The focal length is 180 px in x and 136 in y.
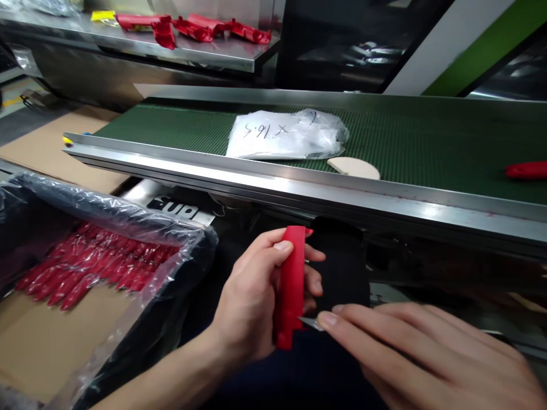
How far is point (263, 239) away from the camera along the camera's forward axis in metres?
0.176

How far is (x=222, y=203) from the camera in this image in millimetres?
458

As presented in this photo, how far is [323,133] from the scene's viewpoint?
36.8cm

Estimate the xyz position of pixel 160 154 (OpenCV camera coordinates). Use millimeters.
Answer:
(-239, -143, 361)

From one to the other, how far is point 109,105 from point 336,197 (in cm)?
109.5

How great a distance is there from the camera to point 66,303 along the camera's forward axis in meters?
0.441

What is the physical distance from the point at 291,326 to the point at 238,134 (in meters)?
0.405

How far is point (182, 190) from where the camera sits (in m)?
0.602

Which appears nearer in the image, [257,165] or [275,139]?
[257,165]

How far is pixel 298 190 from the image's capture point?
0.317 meters

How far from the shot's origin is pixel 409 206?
297 mm

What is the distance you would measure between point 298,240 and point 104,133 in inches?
24.46

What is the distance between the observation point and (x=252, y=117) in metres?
0.402

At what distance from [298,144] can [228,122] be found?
209mm

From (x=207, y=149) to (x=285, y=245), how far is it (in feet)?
1.070

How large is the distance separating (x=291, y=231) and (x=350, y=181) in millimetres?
195

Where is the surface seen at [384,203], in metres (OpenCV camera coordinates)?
(0.167, -0.002, 0.299)

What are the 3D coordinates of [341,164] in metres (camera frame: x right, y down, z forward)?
(0.120, -0.097, 0.341)

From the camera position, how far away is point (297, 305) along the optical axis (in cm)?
14.6
